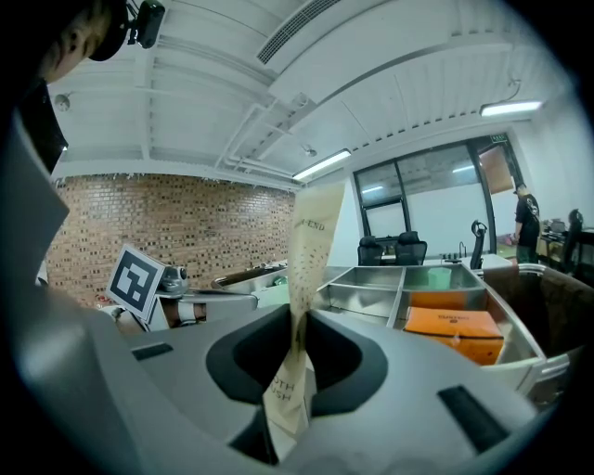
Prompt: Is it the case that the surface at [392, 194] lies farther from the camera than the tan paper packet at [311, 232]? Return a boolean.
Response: true

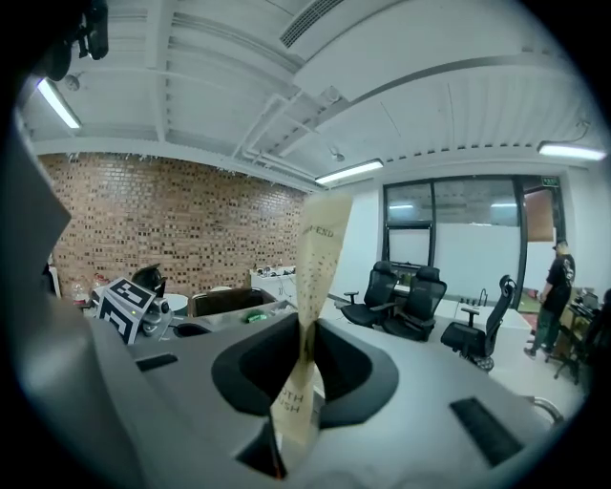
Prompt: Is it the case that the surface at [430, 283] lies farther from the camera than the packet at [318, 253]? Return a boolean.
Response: true

